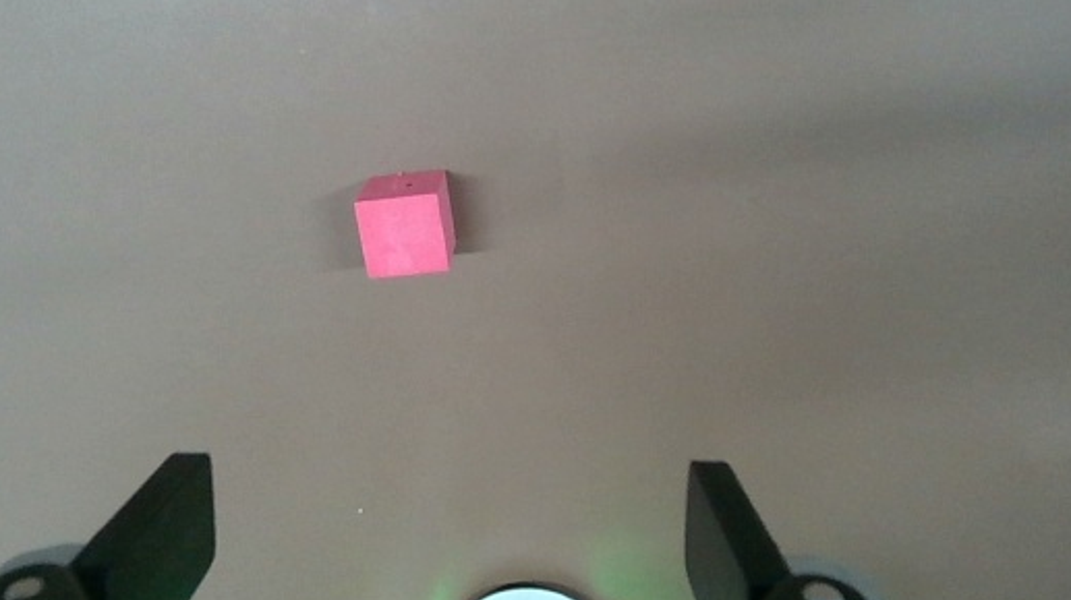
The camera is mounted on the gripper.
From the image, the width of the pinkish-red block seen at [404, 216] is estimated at 2.5 inches.
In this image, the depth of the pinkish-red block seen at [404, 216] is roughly 22.2 inches.
